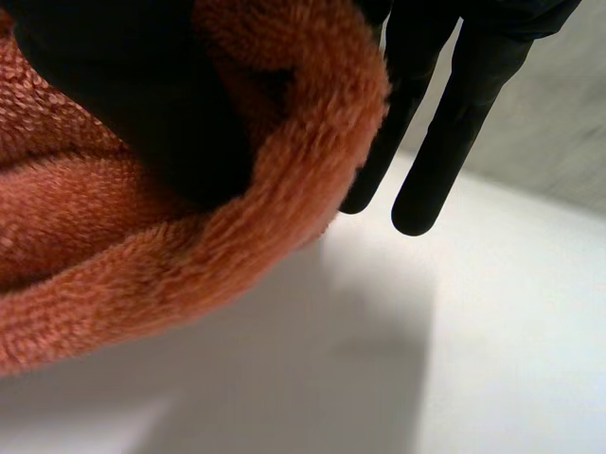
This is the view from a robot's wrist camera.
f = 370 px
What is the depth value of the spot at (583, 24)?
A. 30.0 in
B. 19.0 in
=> B
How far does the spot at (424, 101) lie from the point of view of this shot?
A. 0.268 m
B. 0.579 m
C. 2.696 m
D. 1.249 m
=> B
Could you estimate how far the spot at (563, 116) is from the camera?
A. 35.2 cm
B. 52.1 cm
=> B
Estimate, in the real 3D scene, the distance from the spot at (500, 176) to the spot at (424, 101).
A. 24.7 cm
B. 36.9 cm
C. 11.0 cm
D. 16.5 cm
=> D
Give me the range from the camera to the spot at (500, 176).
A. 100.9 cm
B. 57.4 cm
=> B
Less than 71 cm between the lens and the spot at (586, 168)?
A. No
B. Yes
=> B
